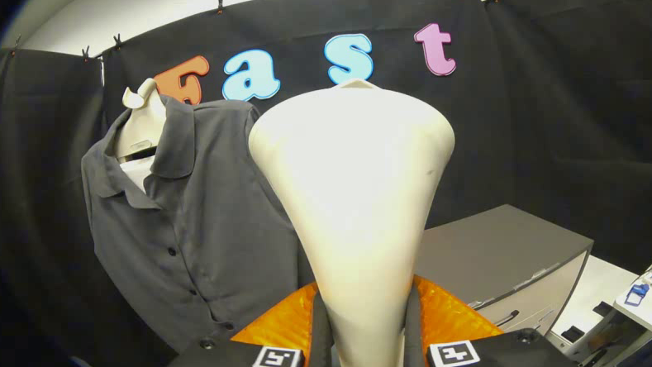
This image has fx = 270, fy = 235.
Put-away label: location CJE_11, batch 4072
**Range to the grey cabinet at pixel (507, 256)? A rough figure will do.**
From the viewpoint of this photo, the grey cabinet at pixel (507, 256) is 0.41 metres away.

**I want the one farther from the camera, the spot at (217, 28) or the spot at (557, 257).**
Between the spot at (217, 28) and the spot at (557, 257), the one lying at greater depth is the spot at (217, 28).

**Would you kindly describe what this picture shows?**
A gripper holds a smooth white object that flares out at the top, in front of a dark curtain with colourful letters spelling "Fast", with a dark grey collared garment on a hanger to the left and a cabinet with a grey top to the right.

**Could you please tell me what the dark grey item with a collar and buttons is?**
It is a dark grey shirt-style garment on a hanger.

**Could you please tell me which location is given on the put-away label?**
The location on the label is CJE_11.

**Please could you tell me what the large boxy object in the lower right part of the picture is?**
It appears to be a cabinet with a grey top and a lighter front with a handle.

**Tell me the distance from the viewpoint to the spot at (463, 77). A rough figure will do.**
The photo places the spot at (463, 77) at a depth of 1.02 metres.

